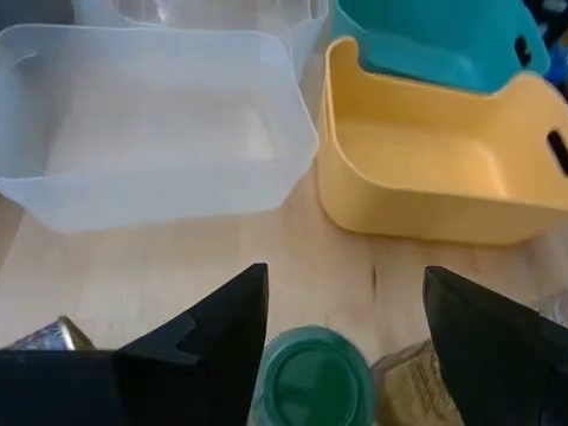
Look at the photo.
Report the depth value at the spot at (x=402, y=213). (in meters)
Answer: 0.256 metres
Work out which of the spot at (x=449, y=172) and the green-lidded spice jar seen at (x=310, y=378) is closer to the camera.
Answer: the green-lidded spice jar seen at (x=310, y=378)
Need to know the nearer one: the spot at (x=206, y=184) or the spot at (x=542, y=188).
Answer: the spot at (x=206, y=184)
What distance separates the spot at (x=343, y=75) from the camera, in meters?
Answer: 0.313 metres
